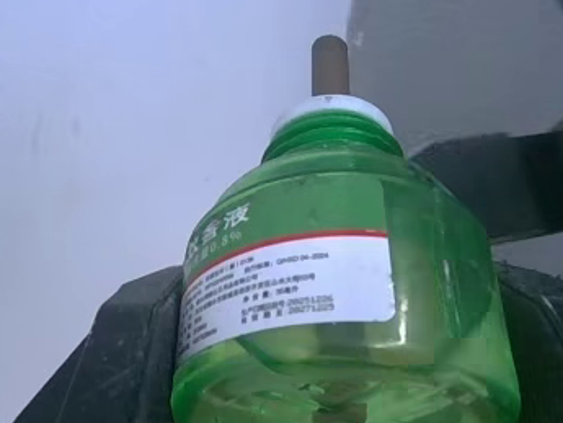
please estimate depth for the spot at [333, 276]
(in millimetres) Digits only.

67

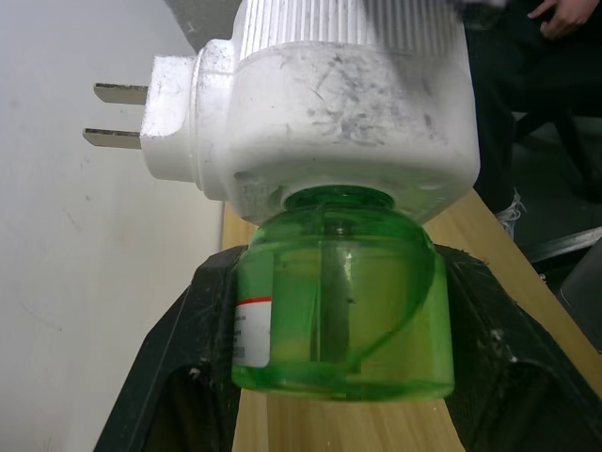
please estimate depth for the spot at [245, 63]
(in millimetres) Digits only.

66

